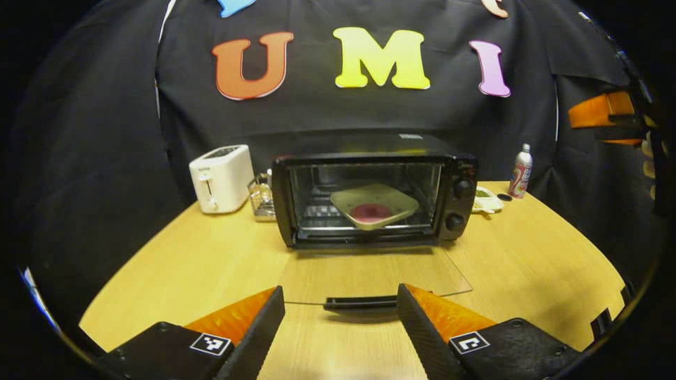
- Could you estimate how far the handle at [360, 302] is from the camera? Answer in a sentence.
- It's 23.7 cm away.
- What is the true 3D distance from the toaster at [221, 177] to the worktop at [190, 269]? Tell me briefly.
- About 24.3 cm apart.
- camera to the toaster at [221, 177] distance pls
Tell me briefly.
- Roughly 46.8 cm.
